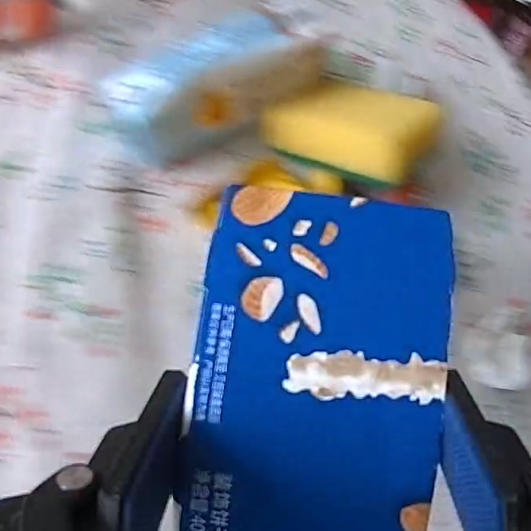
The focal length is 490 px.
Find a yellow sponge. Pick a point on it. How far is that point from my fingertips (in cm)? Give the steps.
Where the fingertips would meet: at (306, 386), depth ≈ 13.1 cm
Yellow sponge: at (363, 133), depth ≈ 23.7 cm
Ahead = object depth - fingertip depth = 23.7 - 13.1 = 10.6 cm
Right of the fingertips ≈ 2.8 cm
Down from the fingertips ≈ -9.7 cm
Straight-line distance = √(ahead² + right² + down²) = √(10.6² + 2.8² + (-9.7)²) = 14.6 cm
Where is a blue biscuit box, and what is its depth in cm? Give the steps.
Location: (315, 395)
Edge pixels: (194, 365), (443, 399)
Span in pixels = √((443 - 194)² + (399 - 365)²) = 251 px
Physical span ≈ 5.6 cm
Distance from the camera = focal length × physical span / span in pixels = 490 × 5.6 / 251 = 10.9 cm
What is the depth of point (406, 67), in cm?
37.5
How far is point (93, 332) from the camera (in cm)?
19.8
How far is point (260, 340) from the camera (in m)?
0.11
